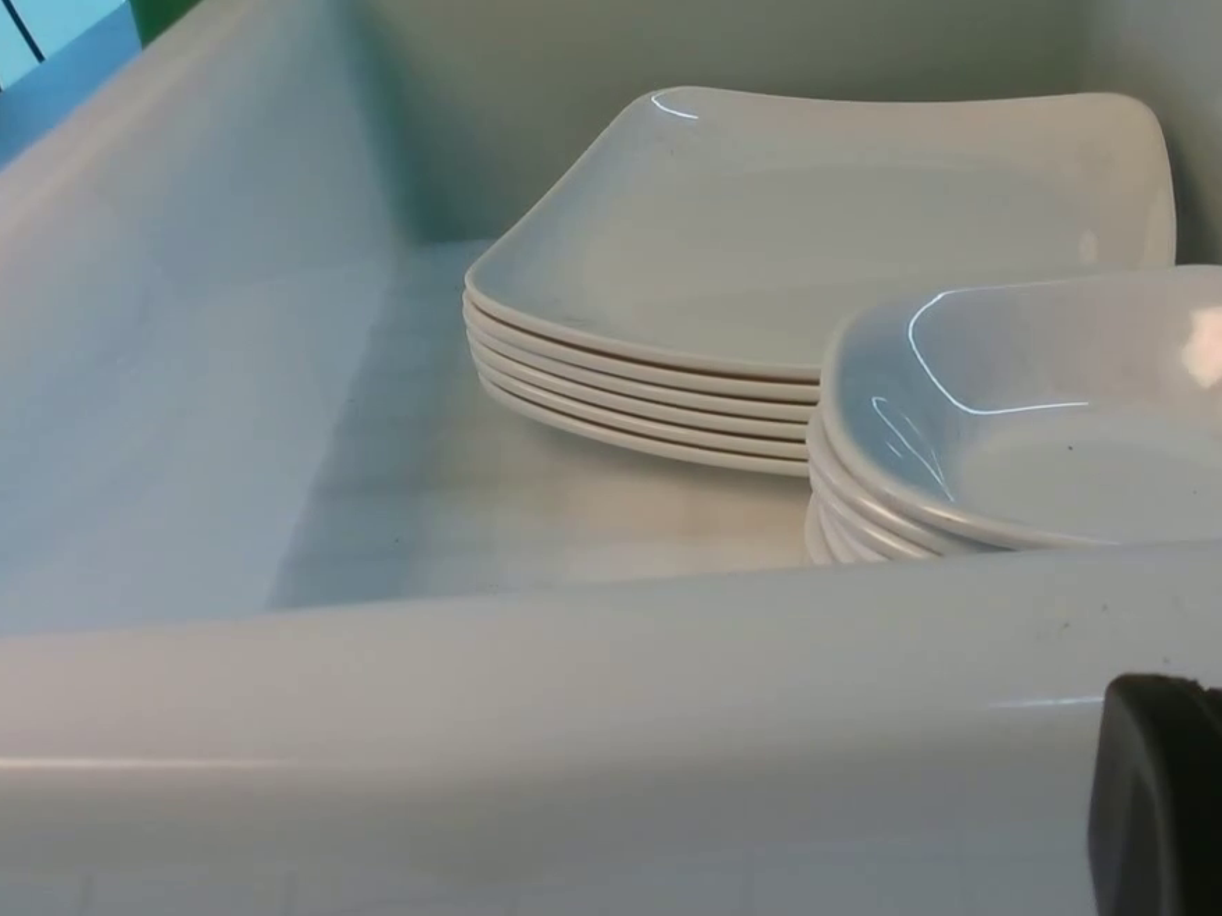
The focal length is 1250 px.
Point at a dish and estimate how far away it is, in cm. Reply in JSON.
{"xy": [742, 217], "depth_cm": 50.0}
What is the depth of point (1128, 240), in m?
0.462
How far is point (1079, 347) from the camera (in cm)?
30.7
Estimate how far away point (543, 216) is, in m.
0.472
